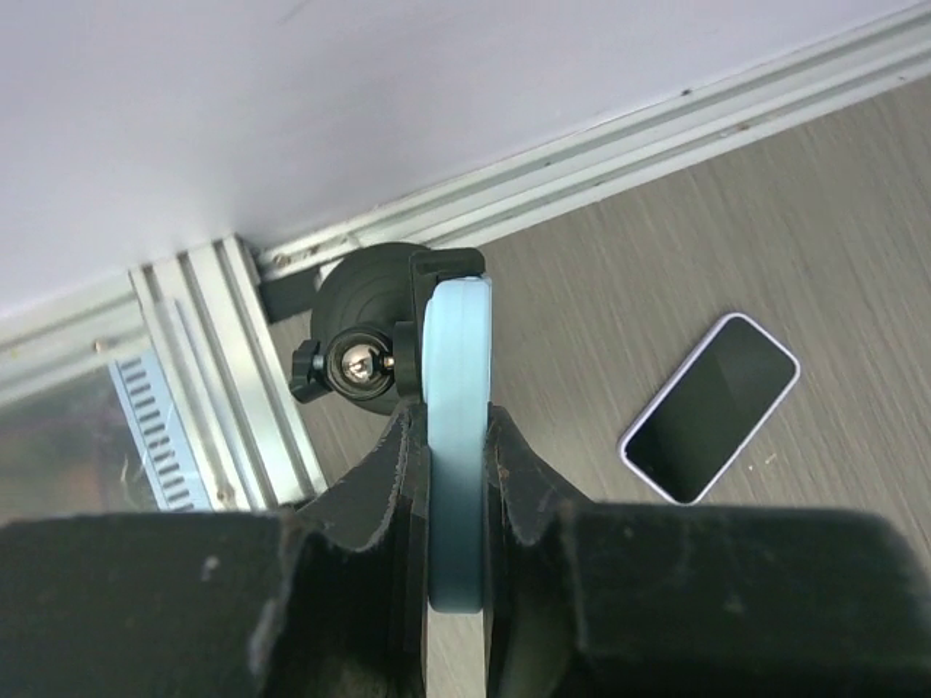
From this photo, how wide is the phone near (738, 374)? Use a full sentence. A gripper closing on the phone near (738, 374) needs an opening of about 3.0 inches.
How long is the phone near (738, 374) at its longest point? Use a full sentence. In real life, the phone near (738, 374) is about 5.9 inches long.
